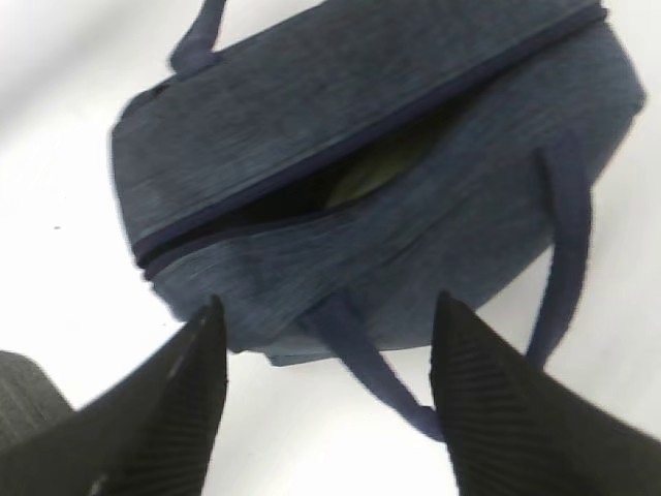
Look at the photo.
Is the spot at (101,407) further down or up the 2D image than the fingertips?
down
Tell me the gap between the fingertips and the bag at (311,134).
3.8 inches
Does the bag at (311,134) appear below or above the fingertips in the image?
above
